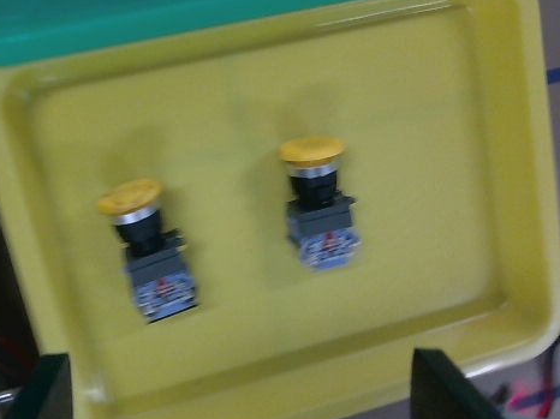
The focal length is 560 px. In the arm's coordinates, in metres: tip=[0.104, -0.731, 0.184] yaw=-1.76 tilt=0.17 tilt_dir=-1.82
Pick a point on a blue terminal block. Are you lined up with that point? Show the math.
Blue terminal block: pixel (164, 287)
Where the gripper would land: (173, 237)
Gap right in the image ≈ -0.006 m
Gap up in the image ≈ -0.027 m
Image right, in the arm's axes = (cos(yaw), sin(yaw)) = (cos(-1.76), sin(-1.76)) = (-0.188, -0.982)
Image up, in the arm's axes = (-sin(yaw), cos(yaw)) = (0.982, -0.188)
Move = gap right * image right + gap up * image up = -0.006 * (-0.188, -0.982) + (-0.027) * (0.982, -0.188) = (-0.025, 0.011) m
Target = tip + move = (0.104, -0.731) + (-0.025, 0.011) = (0.079, -0.720) m
Length of the move = sqrt((-0.025)^2 + 0.011^2) = 0.027 m
Lined up (within 0.02 m)? 0.027 >= 0.02, so no
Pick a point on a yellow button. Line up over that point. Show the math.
Yellow button: pixel (135, 195)
Where the gripper would land: (173, 237)
Gap right in the image ≈ -0.020 m
Gap up in the image ≈ 0.027 m
Image right, in the arm's axes = (cos(yaw), sin(yaw)) = (cos(-1.76), sin(-1.76)) = (-0.188, -0.982)
Image up, in the arm's axes = (-sin(yaw), cos(yaw)) = (0.982, -0.188)
Move = gap right * image right + gap up * image up = -0.020 * (-0.188, -0.982) + 0.027 * (0.982, -0.188) = (0.030, 0.015) m
Target = tip + move = (0.104, -0.731) + (0.030, 0.015) = (0.134, -0.716) m
Length of the move = sqrt(0.030^2 + 0.015^2) = 0.034 m
Lined up before moving (within 0.02 m)? 0.034 >= 0.02, so no
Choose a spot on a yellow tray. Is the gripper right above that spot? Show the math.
Yellow tray: pixel (426, 77)
Where the gripper would land: (173, 237)
Gap right in the image ≈ 0.161 m
Gap up in the image ≈ 0.090 m
Image right, in the arm's axes = (cos(yaw), sin(yaw)) = (cos(-1.76), sin(-1.76)) = (-0.188, -0.982)
Image up, in the arm's axes = (-sin(yaw), cos(yaw)) = (0.982, -0.188)
Move = gap right * image right + gap up * image up = 0.161 * (-0.188, -0.982) + 0.090 * (0.982, -0.188) = (0.058, -0.175) m
Target = tip + move = (0.104, -0.731) + (0.058, -0.175) = (0.162, -0.906) m
Length of the move = sqrt(0.058^2 + (-0.175)^2) = 0.184 m
Lined up (within 0.02 m)? 0.184 >= 0.02, so no
